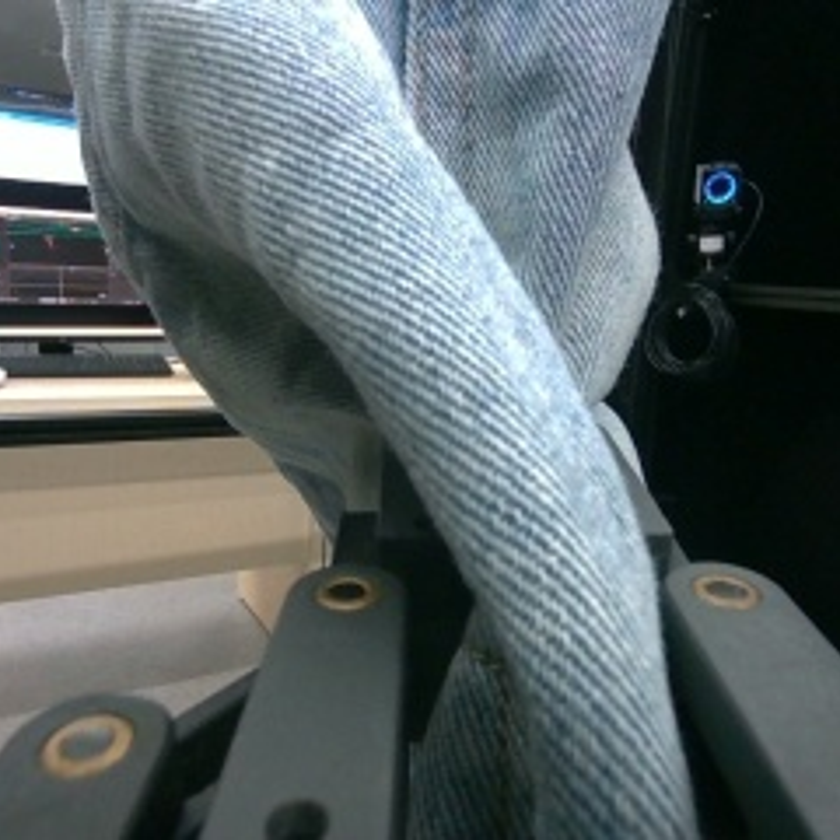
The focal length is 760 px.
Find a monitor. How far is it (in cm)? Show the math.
Pixel: (12, 278)
Edges: (26, 339), (29, 182)
Size in pixels = √((29 - 26)² + (339 - 182)²) = 157 px
Actual size ≈ 35.1 cm
Distance from the camera = focal length × actual size / size in pixels = 760 × 35.1 / 157 = 169.9 cm
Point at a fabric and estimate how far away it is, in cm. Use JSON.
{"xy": [372, 208], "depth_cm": 7.0}
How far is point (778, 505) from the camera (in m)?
1.369
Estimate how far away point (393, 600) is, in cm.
7.7
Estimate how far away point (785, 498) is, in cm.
135.5
